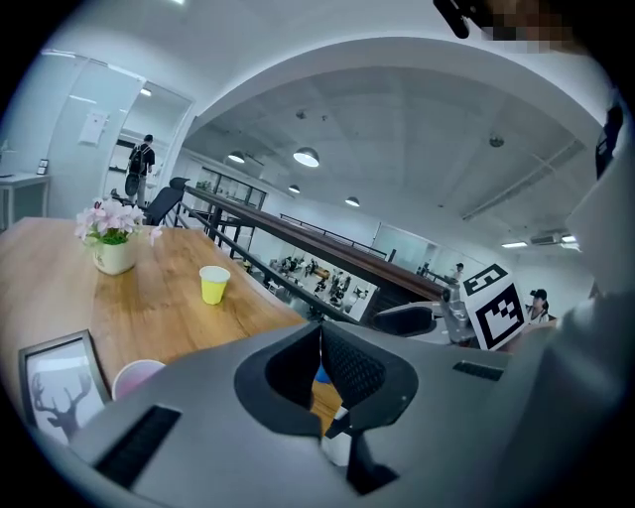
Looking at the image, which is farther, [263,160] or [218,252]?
[263,160]

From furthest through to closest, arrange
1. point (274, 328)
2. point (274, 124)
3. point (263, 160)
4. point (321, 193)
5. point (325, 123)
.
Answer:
1. point (321, 193)
2. point (263, 160)
3. point (274, 124)
4. point (325, 123)
5. point (274, 328)

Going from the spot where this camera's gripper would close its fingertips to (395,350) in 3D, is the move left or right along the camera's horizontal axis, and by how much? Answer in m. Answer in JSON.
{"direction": "right", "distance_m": 0.029}

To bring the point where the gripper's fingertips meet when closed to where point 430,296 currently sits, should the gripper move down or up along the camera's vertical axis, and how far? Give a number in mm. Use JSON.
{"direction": "down", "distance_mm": 78}

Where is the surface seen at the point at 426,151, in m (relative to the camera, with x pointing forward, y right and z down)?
(2.555, 2.421, -2.227)

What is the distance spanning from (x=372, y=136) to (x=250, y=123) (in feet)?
10.444

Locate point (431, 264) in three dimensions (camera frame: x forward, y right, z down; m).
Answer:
(4.840, 4.247, 0.529)

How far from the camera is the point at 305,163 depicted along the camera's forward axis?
2.827 m

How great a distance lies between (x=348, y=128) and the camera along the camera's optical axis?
279.2 centimetres

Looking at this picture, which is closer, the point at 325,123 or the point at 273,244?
the point at 325,123

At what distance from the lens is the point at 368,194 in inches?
205.33

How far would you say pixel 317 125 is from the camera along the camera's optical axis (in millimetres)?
2886

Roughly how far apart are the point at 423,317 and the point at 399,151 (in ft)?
13.483

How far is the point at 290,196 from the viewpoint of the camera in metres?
5.910

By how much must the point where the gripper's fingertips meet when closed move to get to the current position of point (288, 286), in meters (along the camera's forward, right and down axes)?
(0.498, -0.133, 0.096)

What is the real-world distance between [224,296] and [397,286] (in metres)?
0.495

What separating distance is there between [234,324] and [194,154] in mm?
5738

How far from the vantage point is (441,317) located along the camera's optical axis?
0.156 m

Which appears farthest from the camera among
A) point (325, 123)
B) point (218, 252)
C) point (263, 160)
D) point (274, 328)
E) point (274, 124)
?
point (263, 160)

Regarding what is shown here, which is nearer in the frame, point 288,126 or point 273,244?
point 288,126

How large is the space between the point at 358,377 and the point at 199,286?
461mm

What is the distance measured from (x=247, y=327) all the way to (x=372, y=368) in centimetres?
33.3

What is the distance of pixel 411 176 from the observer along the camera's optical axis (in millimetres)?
3628

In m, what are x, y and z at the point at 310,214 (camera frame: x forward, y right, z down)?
(6.118, -0.335, -1.485)

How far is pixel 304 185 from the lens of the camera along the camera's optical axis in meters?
5.604

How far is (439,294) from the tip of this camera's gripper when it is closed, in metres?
0.418

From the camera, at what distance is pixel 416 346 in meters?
0.061
